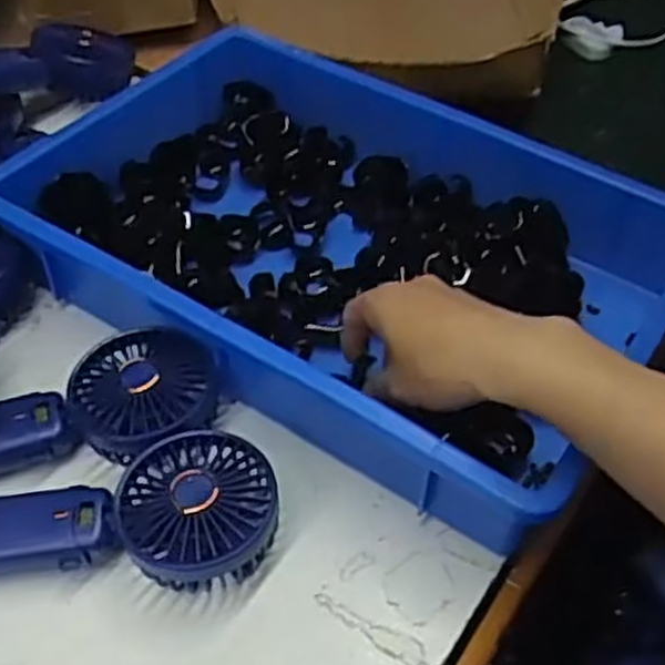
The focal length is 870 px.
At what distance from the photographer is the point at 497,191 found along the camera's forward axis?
67.9 centimetres

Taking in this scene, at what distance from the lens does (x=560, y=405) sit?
403mm

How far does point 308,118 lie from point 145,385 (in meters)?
0.330

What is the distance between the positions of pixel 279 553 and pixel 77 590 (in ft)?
0.371

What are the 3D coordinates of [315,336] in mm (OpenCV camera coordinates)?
(-12, 3, 597)

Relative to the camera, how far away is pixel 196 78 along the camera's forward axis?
0.726 m

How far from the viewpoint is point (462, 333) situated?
1.461 feet

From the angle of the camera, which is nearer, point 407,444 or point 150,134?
point 407,444

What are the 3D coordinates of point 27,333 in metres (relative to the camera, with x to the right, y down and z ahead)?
(-0.214, 0.001, 0.612)

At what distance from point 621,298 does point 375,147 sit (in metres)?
0.234

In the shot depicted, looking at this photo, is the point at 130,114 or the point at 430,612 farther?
the point at 130,114

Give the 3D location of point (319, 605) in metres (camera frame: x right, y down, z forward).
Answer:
(-0.007, 0.151, 0.476)

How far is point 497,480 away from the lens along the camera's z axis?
442mm

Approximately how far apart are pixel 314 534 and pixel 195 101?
1.319 feet

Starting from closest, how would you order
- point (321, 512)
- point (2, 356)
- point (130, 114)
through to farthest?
point (321, 512) < point (2, 356) < point (130, 114)

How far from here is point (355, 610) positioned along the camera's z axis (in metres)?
0.474

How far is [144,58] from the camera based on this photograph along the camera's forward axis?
0.875m

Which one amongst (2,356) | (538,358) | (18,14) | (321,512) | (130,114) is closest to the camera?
(538,358)

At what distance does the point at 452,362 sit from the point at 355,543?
13.1 centimetres

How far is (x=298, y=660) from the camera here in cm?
45.7

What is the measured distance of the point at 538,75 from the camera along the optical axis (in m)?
0.796

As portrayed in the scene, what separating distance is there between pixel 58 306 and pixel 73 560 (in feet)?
0.740

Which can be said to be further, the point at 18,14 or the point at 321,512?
the point at 18,14
